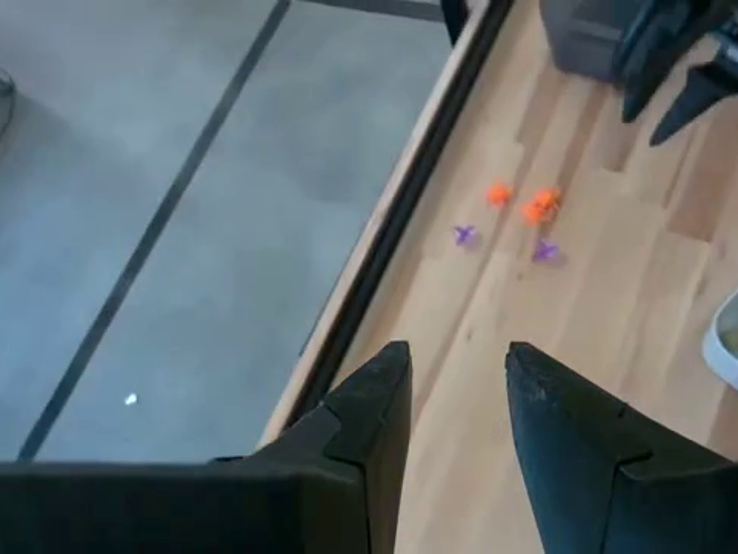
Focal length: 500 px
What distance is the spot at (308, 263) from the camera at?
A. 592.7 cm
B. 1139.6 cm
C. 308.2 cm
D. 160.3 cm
D
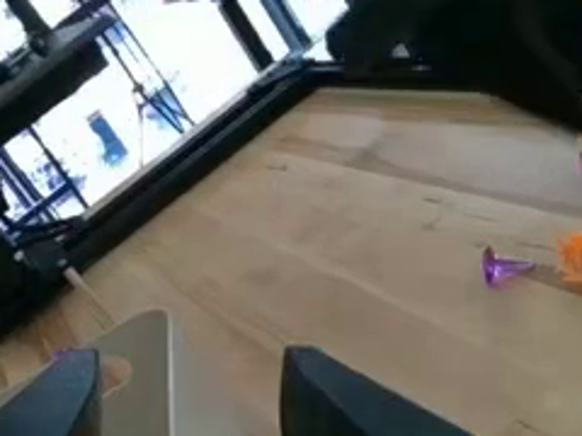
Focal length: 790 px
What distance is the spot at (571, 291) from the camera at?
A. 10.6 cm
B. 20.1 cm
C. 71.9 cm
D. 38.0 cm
D
